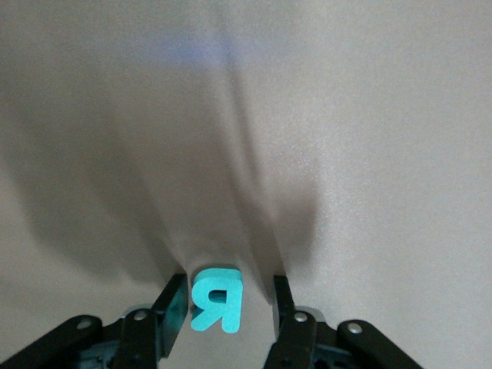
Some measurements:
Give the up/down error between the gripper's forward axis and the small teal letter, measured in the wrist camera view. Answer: 0.017 metres up
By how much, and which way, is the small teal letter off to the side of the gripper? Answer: 0.004 metres to the left
